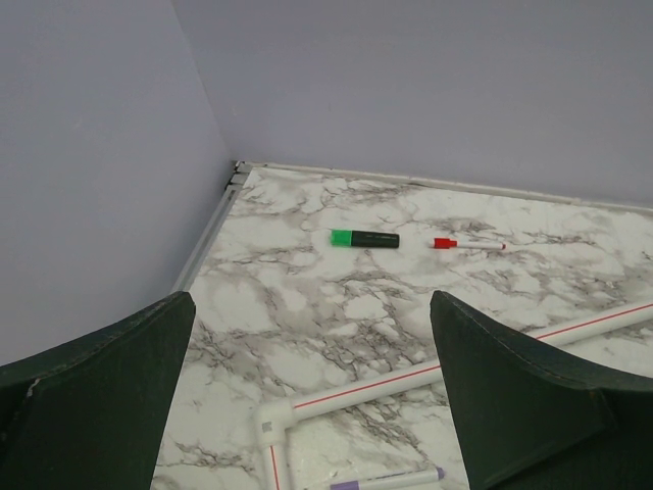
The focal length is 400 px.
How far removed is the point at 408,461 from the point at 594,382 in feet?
1.419

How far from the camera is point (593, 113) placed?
1.752 ft

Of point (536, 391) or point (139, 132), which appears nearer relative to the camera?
point (536, 391)

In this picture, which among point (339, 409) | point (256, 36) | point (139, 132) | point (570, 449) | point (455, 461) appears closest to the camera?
point (570, 449)

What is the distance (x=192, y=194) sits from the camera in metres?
0.671

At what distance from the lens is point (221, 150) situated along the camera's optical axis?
746 mm

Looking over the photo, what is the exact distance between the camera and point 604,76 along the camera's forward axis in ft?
1.614

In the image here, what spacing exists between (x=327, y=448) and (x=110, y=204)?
1.296 ft

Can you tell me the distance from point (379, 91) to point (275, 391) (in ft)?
1.459

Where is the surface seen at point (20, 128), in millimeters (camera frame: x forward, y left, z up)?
(376, 294, 116)

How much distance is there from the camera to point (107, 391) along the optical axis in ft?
0.303

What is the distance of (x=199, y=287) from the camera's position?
1.966 ft

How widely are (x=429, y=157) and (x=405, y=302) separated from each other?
0.849ft

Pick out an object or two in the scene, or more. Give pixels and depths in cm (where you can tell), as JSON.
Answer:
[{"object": "purple pen", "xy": [387, 480]}, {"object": "green marker", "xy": [364, 239], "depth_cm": 61.4}, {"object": "red pen", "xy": [468, 245], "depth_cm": 60.2}]

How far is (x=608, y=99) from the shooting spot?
1.686 ft

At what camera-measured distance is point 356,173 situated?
719mm

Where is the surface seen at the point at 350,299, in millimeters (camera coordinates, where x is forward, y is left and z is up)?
(566, -29, -70)

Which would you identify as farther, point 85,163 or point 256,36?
point 256,36
